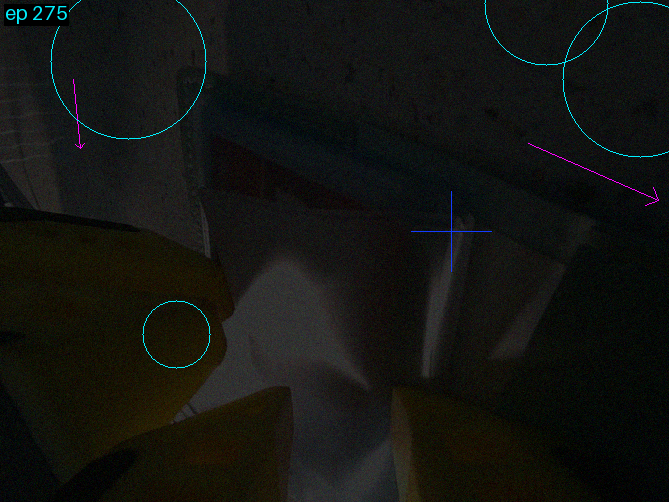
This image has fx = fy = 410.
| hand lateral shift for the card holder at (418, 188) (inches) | right by 0.5 |
